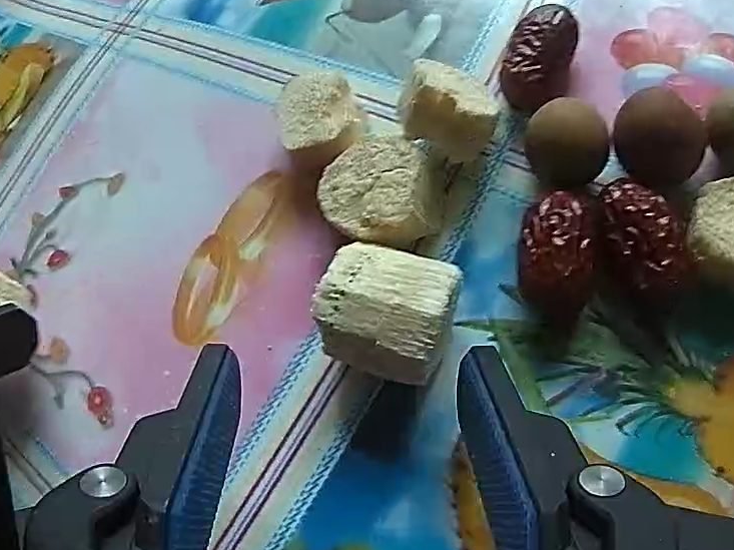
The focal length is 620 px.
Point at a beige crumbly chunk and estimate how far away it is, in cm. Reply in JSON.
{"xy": [384, 308], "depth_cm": 12.2}
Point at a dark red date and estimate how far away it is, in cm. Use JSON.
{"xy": [540, 49], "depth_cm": 14.8}
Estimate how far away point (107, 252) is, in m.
0.184
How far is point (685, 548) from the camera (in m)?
0.066
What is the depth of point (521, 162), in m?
0.153
